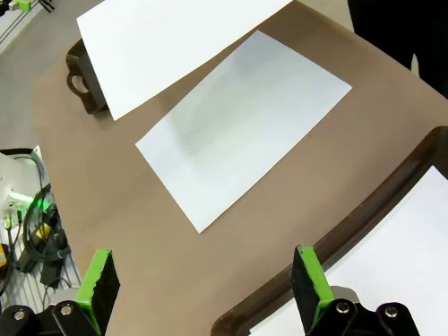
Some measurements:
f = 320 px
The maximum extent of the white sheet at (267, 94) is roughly 29.3 cm.
